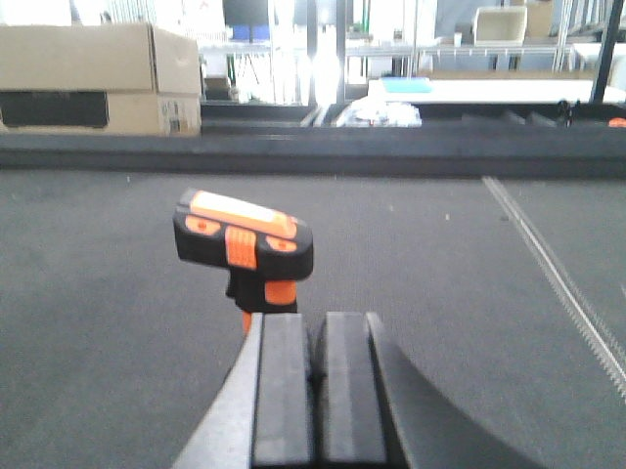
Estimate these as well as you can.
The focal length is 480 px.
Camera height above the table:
0.311 metres.
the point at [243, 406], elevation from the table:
0.249 metres.
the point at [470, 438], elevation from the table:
0.252 metres.
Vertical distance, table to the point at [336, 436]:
0.248 metres.
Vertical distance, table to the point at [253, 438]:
0.250 metres.
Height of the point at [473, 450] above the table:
0.253 metres.
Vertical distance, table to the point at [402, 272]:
0.000 metres.
